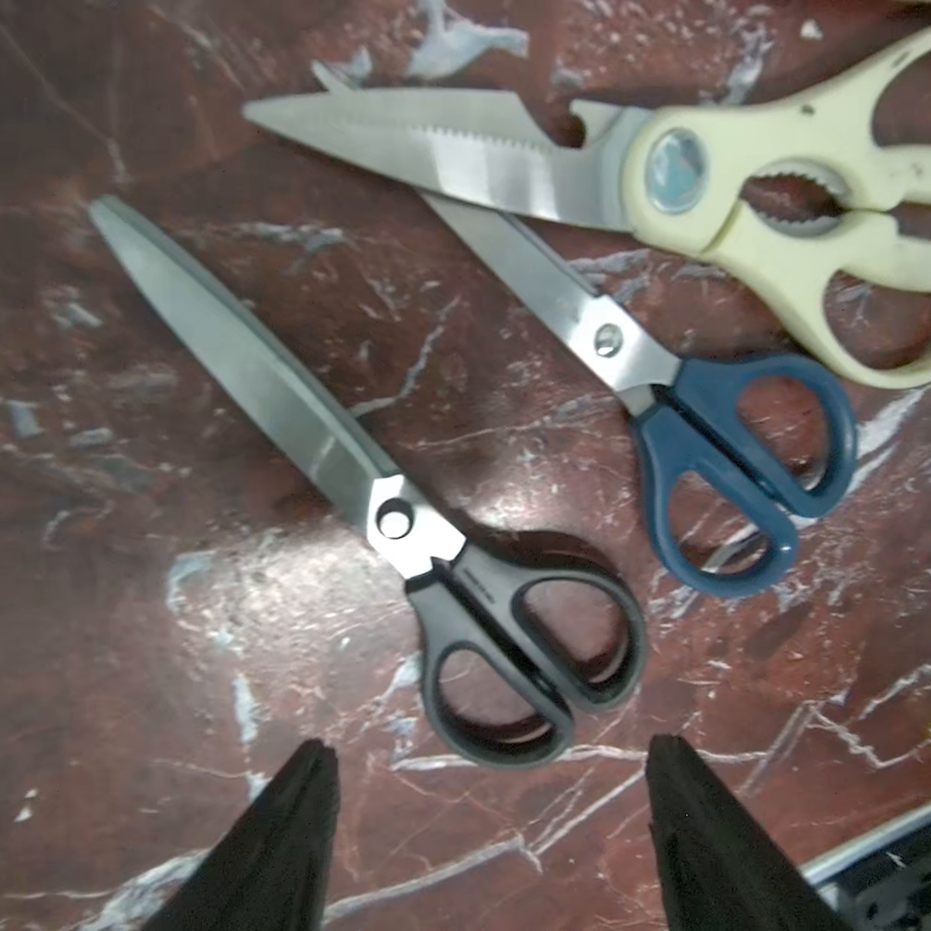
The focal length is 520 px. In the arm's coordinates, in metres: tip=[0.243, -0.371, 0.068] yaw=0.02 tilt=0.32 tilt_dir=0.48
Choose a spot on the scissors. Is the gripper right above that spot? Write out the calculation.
Scissors: pixel (469, 590)
Where the gripper would land: (443, 612)
Gap right in the picture ≈ 0.007 m
Gap up in the picture ≈ 0.006 m
Picture right, in the arm's axes = (cos(yaw), sin(yaw)) = (cos(0.02), sin(0.02)) = (1.000, 0.020)
Picture up, in the arm's axes = (-sin(yaw), cos(yaw)) = (-0.020, 1.000)
Move = gap right × picture right + gap up × picture up = 0.007 × (1.000, 0.020) + 0.006 × (-0.020, 1.000) = (0.007, 0.006) m
Target = tip + move = (0.243, -0.371) + (0.007, 0.006) = (0.250, -0.365) m
Distance to move = √(0.007² + 0.006²) = 0.009 m
Lined up (within 0.02 m)? 0.009 < 0.02, so yes
